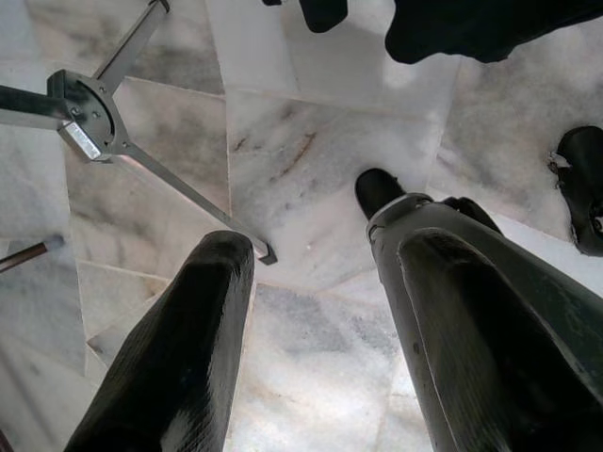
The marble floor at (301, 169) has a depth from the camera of 64.4 centimetres.
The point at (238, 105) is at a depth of 64.5 centimetres.
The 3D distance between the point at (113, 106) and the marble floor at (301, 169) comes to 31.6 centimetres.
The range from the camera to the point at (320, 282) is 66.7 centimetres.
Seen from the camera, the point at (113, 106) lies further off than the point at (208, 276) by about 32.5 centimetres.
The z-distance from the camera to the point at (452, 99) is 59.1 centimetres.
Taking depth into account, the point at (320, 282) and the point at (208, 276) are 60.4 centimetres apart.
